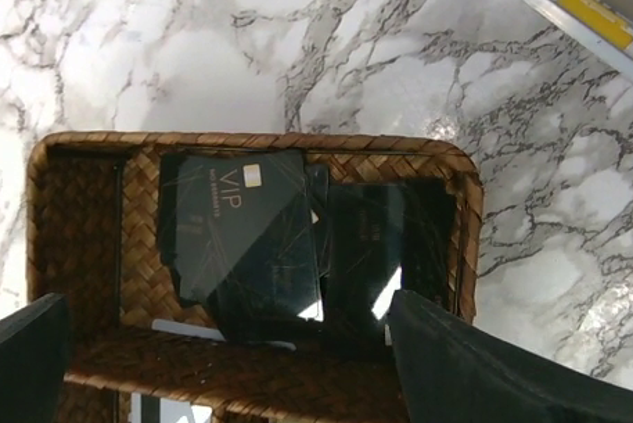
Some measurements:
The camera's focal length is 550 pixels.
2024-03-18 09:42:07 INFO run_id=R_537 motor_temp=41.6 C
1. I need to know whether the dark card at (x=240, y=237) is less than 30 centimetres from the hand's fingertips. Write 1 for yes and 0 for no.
1
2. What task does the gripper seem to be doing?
Picking up or placing cards
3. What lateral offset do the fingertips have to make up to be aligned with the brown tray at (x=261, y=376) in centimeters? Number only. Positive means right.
1.1
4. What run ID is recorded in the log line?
The recorded run ID is R_537.
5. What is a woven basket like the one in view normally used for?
It is used for holding and organising small items.
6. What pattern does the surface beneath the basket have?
Grey and white marbling
